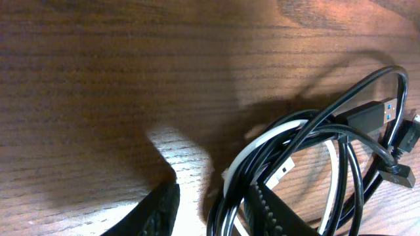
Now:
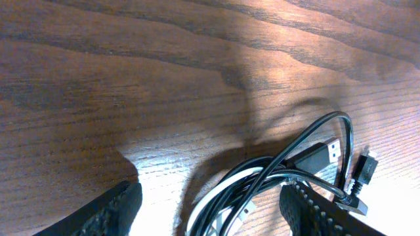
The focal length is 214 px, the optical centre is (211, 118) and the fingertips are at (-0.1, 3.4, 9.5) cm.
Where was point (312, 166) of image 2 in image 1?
[364, 125]
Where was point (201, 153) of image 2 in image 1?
[241, 96]
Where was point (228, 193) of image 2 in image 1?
[272, 145]
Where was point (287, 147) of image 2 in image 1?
[337, 99]
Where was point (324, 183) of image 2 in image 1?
[376, 145]
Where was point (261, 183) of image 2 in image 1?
[303, 139]
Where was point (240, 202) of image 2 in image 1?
[278, 158]
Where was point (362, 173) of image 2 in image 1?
[404, 140]
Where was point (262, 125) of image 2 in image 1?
[313, 72]
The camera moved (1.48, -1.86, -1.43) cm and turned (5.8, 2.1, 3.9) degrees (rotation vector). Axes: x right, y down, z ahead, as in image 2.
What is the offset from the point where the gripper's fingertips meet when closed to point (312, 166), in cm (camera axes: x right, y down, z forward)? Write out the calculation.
In image 1: (364, 125)
Lens distortion: small
Without the rotation = (364, 125) rotated by (-5.8, -2.1, -3.9) degrees = (354, 136)
Parallax in x = 354 − 312 = 42 px
Pixels from centre = 354 − 211 = 143 px
Depth = (focal length × move right − pixels from centre × move ahead) / parallax = (214 × 1.48 − 143 × (-1.43)) / 42 = (316.72 − (-204.49)) / 42 = 521.21 / 42 = 12.4 cm
Right of the camera = (x − centre x) × depth / focal length = (312 − 211) × 12.4 / 214 = 5.9 cm
Down from the camera = (y − centre y) × depth / focal length = (166 − 118) × 12.4 / 214 = 2.8 cm
Offset = (right, down, depth) − fingertips = (5.9, 2.8, 12.4) − (-0.1, 3.4, 9.5) = (6.0, -0.6, 2.9) cm
If I closed now, would that point be between the fingertips? no
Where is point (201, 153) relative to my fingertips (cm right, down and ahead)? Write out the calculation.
In image 1: (241, 96)
Lens distortion: small
Without the rotation = (241, 96) rotated by (-5.8, -2.1, -3.9) degrees = (232, 116)
Parallax in y = 116 − 153 = -37 px
Pixels from centre = 116 − 118 = -2 px
Depth = (focal length × move down − pixels from centre × move ahead) / parallax = (214 × (-1.86) − (-2) × (-1.43)) / (-37) = (-398.04 − 2.86) / (-37) = -400.9 / (-37) = 10.8 cm
Right of the camera = (x − centre x) × depth / focal length = (201 − 211) × 10.8 / 214 = -0.5 cm
Down from the camera = (y − centre y) × depth / focal length = (153 − 118) × 10.8 / 214 = 1.8 cm
Offset = (right, down, depth) − fingertips = (-0.5, 1.8, 10.8) − (-0.1, 3.4, 9.5) = (-0.4, -1.6, 1.3) cm
If I closed now, would that point be between the fingertips? no
